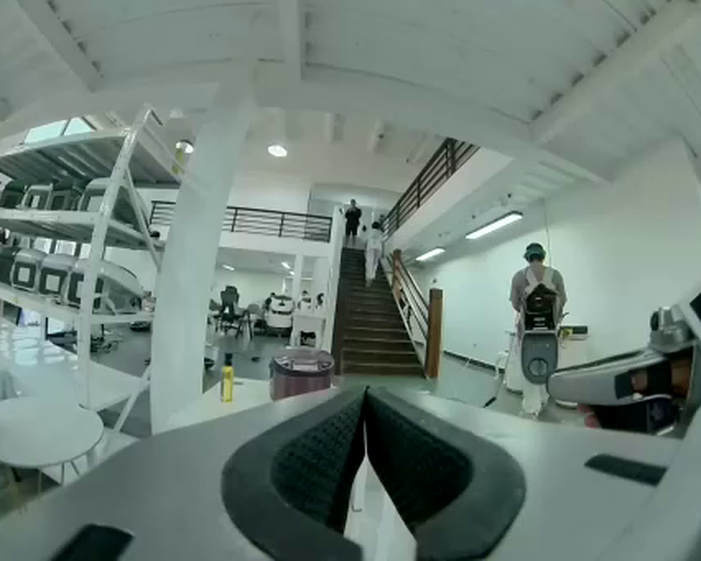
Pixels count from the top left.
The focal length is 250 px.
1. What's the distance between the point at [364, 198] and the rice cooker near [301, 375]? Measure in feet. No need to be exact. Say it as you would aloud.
Twenty-six feet.
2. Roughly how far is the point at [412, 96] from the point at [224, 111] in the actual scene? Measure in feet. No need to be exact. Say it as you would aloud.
Four feet.
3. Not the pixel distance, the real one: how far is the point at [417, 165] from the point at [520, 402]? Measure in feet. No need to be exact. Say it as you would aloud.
Twenty-six feet.
